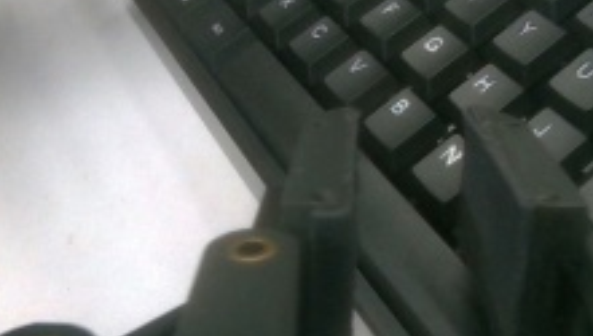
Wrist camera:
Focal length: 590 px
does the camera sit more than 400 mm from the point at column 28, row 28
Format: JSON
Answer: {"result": false}
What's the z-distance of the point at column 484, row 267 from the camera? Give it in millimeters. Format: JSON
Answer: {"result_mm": 89}
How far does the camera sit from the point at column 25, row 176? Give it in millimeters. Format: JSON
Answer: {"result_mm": 200}
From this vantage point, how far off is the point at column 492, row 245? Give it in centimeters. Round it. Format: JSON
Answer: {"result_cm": 8}
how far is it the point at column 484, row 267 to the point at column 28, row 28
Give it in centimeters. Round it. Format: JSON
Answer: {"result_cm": 22}
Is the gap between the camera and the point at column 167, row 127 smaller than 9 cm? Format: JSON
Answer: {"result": false}
